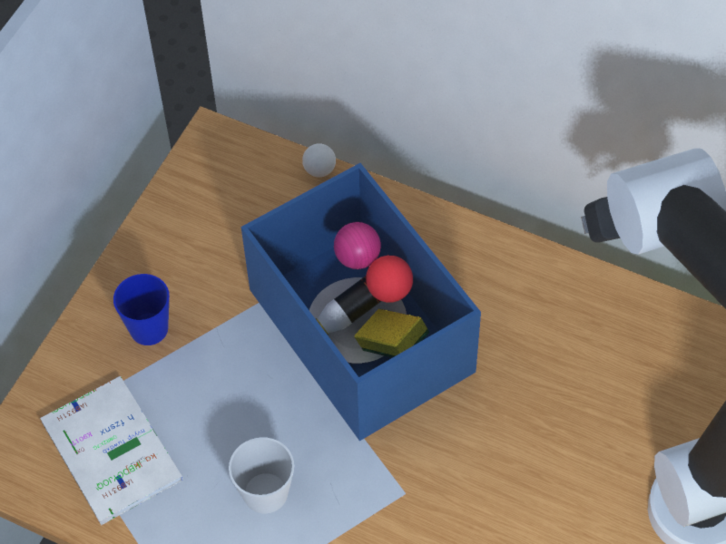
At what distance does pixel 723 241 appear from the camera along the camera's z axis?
1862mm

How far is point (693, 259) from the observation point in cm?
189.0

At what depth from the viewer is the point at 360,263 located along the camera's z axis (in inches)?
92.68

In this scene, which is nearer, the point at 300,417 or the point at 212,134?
the point at 300,417

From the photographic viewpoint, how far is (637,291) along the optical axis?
2476mm

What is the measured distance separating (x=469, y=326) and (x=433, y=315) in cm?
15.7

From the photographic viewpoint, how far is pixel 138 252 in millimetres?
2527

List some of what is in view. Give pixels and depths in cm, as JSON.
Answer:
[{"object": "ball", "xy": [357, 245], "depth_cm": 234.1}]

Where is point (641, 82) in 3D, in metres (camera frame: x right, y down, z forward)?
(0.372, -0.253, 2.237)

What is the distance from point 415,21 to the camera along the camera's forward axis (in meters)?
2.350

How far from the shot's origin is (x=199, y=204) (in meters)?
2.572

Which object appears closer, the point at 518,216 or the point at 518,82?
the point at 518,82

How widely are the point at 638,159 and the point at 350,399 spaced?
53.5 centimetres

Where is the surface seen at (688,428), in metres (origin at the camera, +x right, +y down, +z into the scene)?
(0.458, 0.221, 2.354)

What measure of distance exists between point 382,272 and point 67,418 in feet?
1.612

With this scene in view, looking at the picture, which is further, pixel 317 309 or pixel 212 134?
pixel 212 134

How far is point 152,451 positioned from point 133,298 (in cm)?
23.7

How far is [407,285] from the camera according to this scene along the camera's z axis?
92.44 inches
